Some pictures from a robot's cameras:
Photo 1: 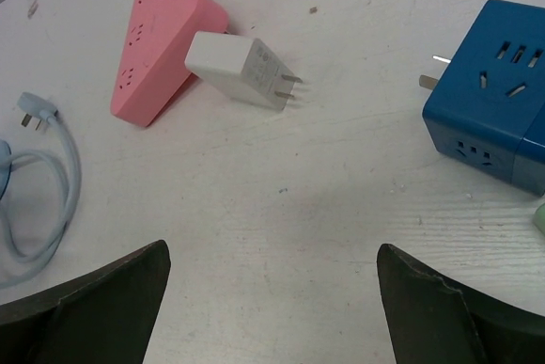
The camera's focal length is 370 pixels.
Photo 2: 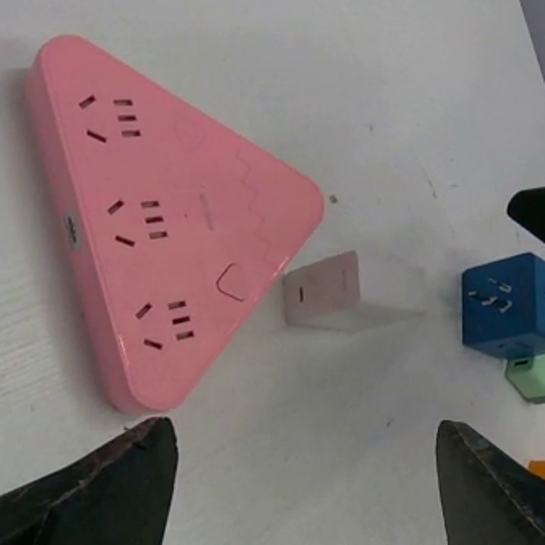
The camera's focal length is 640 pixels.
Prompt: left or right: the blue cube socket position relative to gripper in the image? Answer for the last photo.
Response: right

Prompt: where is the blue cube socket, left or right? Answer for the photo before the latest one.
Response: right

